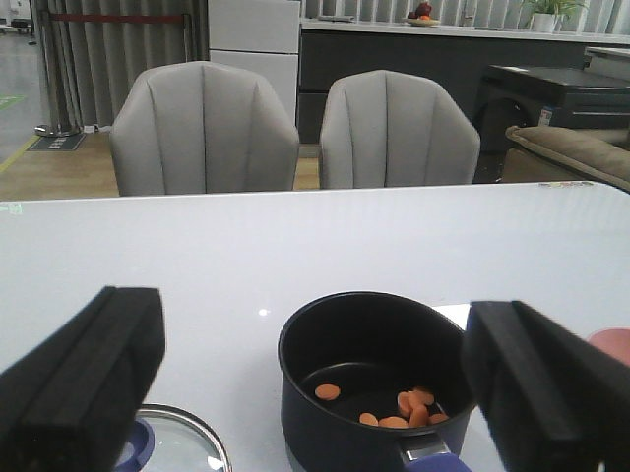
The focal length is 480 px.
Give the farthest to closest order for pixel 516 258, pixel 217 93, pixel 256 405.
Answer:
pixel 217 93 → pixel 516 258 → pixel 256 405

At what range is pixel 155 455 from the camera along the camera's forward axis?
1.331 ft

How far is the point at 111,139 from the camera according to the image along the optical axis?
3.903 ft

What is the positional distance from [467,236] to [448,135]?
25.51 inches

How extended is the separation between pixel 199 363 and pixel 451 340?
255 millimetres

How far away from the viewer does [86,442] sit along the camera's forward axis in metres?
0.07

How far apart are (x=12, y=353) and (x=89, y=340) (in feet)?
1.69

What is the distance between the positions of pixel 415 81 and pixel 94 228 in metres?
1.03

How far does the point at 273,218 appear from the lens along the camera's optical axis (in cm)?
83.4

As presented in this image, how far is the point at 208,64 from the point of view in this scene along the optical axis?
134.9 centimetres

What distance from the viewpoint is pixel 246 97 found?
1329 millimetres

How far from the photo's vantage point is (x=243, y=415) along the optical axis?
44.6 centimetres

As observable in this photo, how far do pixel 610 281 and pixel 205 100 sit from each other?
1.05 meters

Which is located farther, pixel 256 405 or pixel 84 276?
pixel 84 276

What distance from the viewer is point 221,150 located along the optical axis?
53.38 inches

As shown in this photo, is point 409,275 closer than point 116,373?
No

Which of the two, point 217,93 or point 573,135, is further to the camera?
point 573,135

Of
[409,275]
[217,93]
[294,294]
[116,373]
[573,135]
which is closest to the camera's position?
[116,373]

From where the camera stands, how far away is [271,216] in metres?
0.84

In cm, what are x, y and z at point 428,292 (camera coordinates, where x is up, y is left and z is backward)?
(-10.7, -15.3, -65.6)

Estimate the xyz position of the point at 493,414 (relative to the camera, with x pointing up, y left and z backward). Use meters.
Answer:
(-0.038, -0.033, -0.091)

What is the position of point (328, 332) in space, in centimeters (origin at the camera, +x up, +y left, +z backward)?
(-12.0, -1.2, -48.6)

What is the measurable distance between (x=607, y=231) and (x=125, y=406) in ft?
3.17
